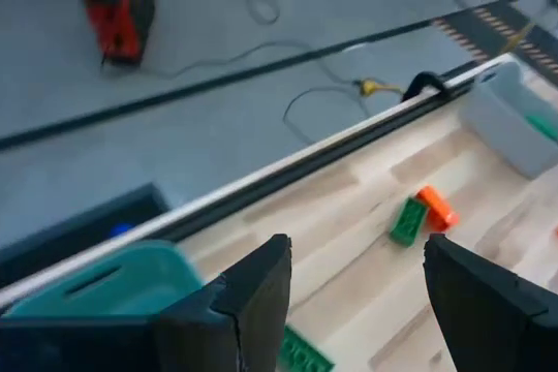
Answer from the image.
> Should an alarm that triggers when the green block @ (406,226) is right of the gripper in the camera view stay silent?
no
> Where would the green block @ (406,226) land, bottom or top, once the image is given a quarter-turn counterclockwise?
top
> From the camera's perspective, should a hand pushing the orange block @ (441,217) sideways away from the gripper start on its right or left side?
left
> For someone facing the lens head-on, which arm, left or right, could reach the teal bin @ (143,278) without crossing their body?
right
